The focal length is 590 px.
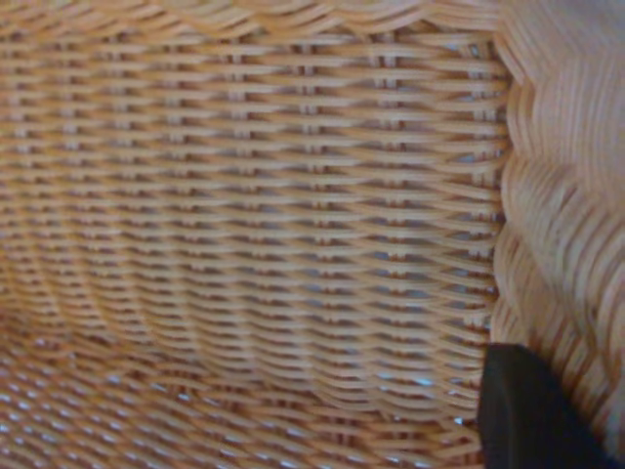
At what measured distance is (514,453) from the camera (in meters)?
0.09

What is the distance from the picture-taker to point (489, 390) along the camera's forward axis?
117 mm

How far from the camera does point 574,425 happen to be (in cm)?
9.4

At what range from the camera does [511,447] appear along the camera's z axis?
0.09 m

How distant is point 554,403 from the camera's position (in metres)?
0.10

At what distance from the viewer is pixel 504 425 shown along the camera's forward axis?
9.9 centimetres

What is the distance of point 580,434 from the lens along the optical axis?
9.2 cm
